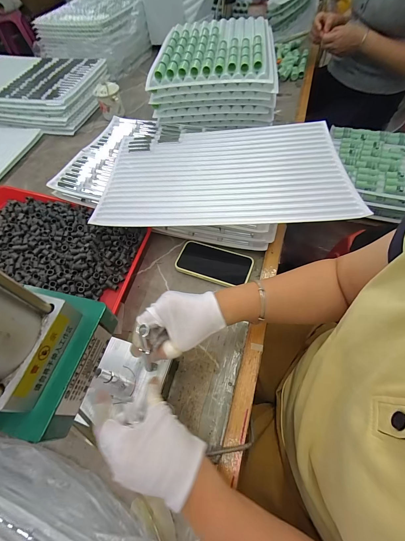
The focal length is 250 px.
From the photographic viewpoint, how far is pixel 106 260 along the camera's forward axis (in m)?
0.506

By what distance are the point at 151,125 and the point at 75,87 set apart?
0.379 meters

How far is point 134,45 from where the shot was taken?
3.380ft

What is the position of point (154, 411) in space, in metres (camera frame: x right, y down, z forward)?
(-0.057, 0.164, 0.297)

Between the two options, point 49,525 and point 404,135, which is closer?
point 49,525

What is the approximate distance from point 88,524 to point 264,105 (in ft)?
2.722

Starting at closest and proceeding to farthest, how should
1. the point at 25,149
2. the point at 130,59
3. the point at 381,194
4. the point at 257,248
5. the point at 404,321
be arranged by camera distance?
1. the point at 404,321
2. the point at 257,248
3. the point at 381,194
4. the point at 25,149
5. the point at 130,59

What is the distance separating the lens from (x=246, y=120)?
25.76 inches

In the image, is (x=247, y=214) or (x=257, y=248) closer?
(x=247, y=214)

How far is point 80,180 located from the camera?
0.560 m

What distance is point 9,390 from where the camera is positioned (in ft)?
0.501

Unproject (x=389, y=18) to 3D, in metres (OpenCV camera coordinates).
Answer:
(0.551, -0.749, 0.739)

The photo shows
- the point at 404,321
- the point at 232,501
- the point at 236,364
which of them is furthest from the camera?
the point at 236,364

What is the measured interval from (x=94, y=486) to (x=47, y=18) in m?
1.436

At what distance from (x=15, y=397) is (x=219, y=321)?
0.702 feet

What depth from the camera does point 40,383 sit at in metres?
0.174

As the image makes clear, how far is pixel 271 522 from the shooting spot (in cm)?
26.4

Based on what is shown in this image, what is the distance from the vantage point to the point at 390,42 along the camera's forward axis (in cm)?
76.4

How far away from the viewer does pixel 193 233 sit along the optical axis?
53.6 centimetres

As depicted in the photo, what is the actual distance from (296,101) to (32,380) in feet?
3.279

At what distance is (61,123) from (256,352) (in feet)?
3.029

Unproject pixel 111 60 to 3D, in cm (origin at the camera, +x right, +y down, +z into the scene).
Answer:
(-36.8, -83.8, 97.4)

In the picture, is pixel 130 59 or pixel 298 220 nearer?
pixel 298 220
